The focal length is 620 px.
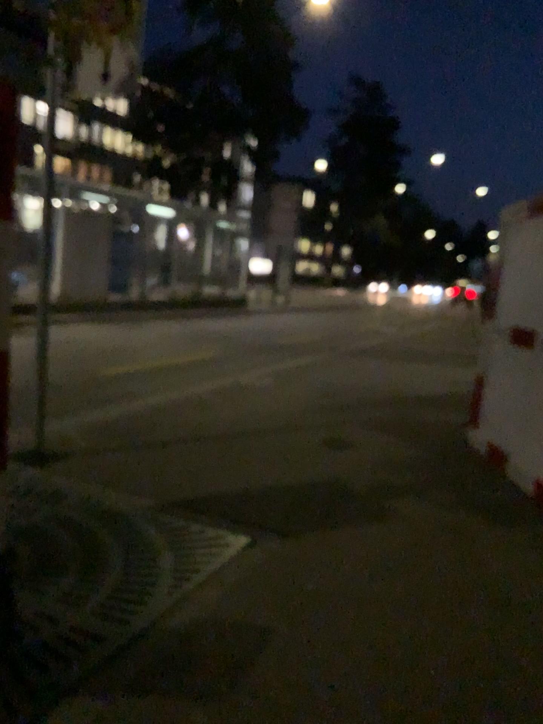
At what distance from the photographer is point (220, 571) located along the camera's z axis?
112 inches

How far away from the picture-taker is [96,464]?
4.08m

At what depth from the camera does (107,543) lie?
301 centimetres

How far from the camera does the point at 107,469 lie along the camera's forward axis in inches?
157

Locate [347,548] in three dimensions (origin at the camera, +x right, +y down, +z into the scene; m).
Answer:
(0.40, 1.00, 3.16)

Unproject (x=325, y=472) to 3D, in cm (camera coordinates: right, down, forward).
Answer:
(39, 84, 438)

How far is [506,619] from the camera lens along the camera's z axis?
2.61 meters

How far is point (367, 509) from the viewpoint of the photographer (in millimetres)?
3727

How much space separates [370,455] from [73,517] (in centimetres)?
251

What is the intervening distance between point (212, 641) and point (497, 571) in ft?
5.06

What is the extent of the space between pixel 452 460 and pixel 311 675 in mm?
3110

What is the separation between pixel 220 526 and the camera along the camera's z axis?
3.32 meters

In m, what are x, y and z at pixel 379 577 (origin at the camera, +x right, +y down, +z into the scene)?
(0.51, 1.04, 2.88)

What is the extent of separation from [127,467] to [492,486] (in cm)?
255

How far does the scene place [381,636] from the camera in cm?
240

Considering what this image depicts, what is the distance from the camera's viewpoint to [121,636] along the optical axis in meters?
2.28
